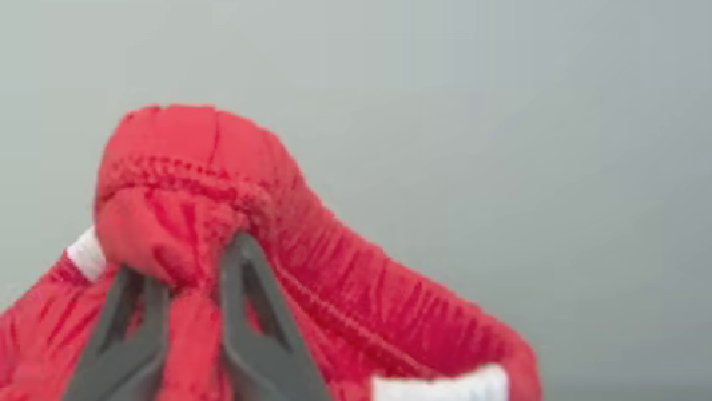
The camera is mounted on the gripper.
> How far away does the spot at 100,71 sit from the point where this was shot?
477 mm
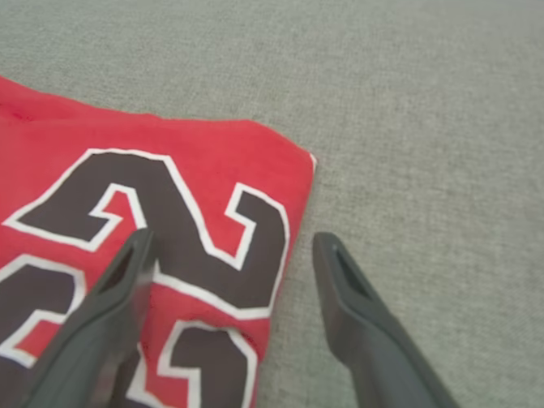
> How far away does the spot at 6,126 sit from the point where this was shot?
145 mm
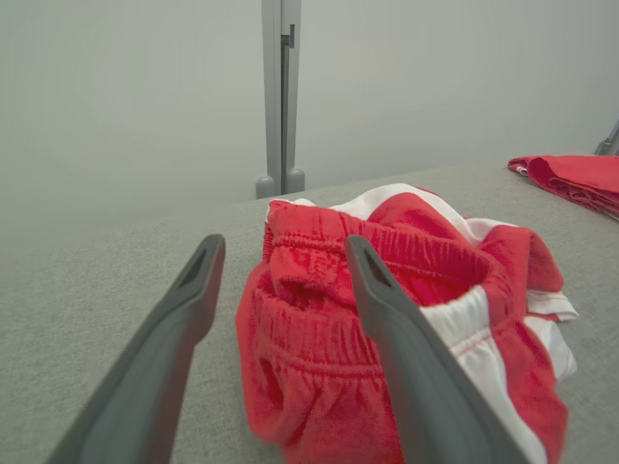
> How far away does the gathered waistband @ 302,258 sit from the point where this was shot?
117 mm
